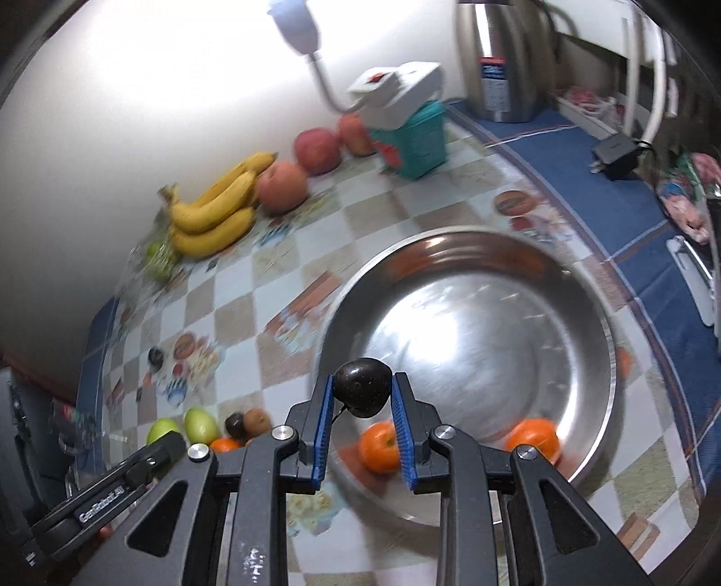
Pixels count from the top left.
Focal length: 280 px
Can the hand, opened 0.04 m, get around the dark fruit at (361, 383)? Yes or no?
yes
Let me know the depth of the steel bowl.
0.203 m
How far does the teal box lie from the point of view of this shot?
0.276 m
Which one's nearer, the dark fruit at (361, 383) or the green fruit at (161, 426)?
the dark fruit
